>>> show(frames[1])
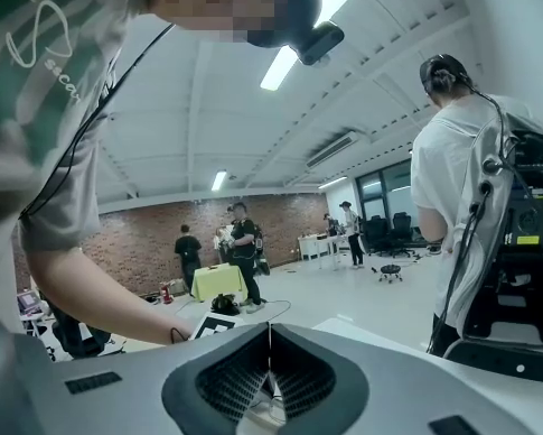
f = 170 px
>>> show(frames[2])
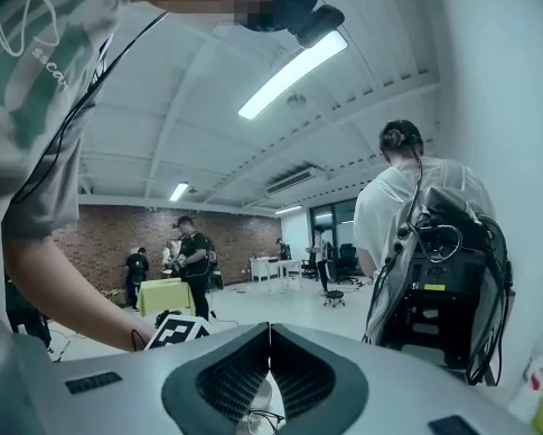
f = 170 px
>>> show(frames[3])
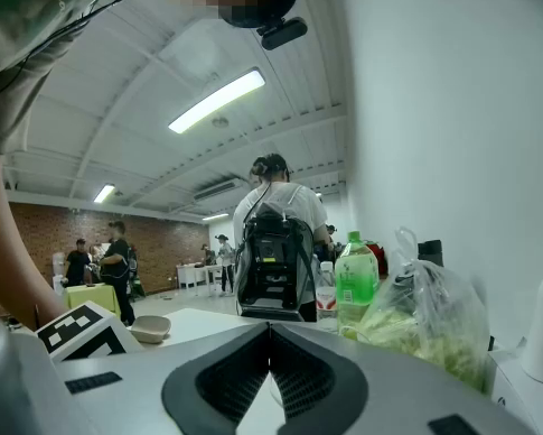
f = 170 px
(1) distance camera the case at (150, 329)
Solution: Relative to the camera, the case at (150, 329) sits at a depth of 0.46 m.
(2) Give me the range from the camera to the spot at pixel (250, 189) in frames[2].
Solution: The image puts the spot at pixel (250, 189) in frames[2] at a depth of 4.57 m.
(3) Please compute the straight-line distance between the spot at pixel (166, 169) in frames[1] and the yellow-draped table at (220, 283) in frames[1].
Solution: The straight-line distance between the spot at pixel (166, 169) in frames[1] and the yellow-draped table at (220, 283) in frames[1] is 2.70 m.
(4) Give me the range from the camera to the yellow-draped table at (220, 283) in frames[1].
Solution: The camera depth at the yellow-draped table at (220, 283) in frames[1] is 2.09 m.
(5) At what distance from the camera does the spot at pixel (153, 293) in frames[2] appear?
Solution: The spot at pixel (153, 293) in frames[2] sits 1.69 m from the camera.
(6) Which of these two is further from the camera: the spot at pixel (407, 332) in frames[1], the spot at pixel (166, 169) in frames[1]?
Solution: Between the spot at pixel (407, 332) in frames[1] and the spot at pixel (166, 169) in frames[1], the more distant from the lens is the spot at pixel (166, 169) in frames[1].
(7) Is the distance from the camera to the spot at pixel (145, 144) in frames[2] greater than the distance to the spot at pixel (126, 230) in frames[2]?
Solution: no
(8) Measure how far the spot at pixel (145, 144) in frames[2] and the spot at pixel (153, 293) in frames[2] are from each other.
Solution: The Euclidean distance from the spot at pixel (145, 144) in frames[2] to the spot at pixel (153, 293) in frames[2] measures 2.27 m.
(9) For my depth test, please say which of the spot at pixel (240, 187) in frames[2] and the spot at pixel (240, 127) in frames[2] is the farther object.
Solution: Of the pair the spot at pixel (240, 187) in frames[2] and the spot at pixel (240, 127) in frames[2], the one farther out is the spot at pixel (240, 187) in frames[2].
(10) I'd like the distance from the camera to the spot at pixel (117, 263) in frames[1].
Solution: As far as I can tell, the spot at pixel (117, 263) in frames[1] is 3.35 m from the camera.
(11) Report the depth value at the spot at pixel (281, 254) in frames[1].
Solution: The spot at pixel (281, 254) in frames[1] has a depth from the camera of 4.90 m.
